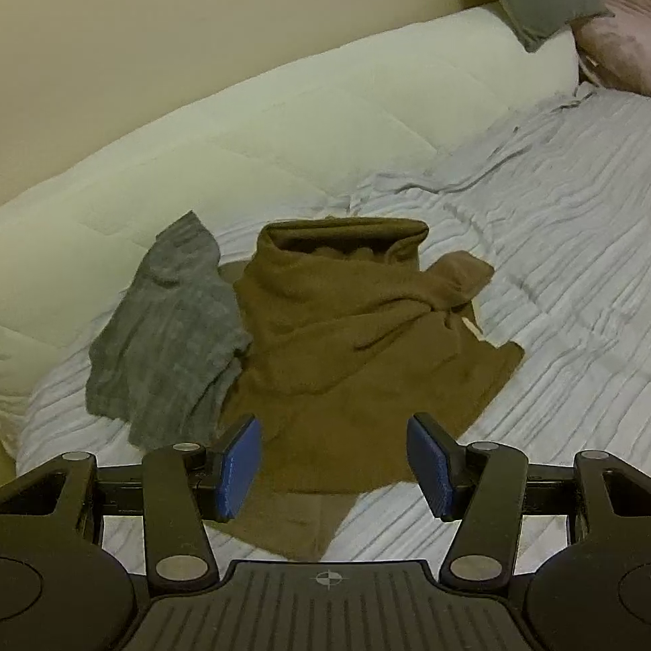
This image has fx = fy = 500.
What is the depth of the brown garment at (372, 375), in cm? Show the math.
Actual size ≈ 27.0 cm
Edges: (370, 489), (377, 218)
Apparent size = √((377 - 370)² + (489 - 218)²) = 271 px
Depth = focal length · actual size / apparent size = 500 · 27.0 / 271 = 49.8 cm
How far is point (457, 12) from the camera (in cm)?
94.9
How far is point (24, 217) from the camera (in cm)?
58.2
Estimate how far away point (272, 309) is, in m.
0.488
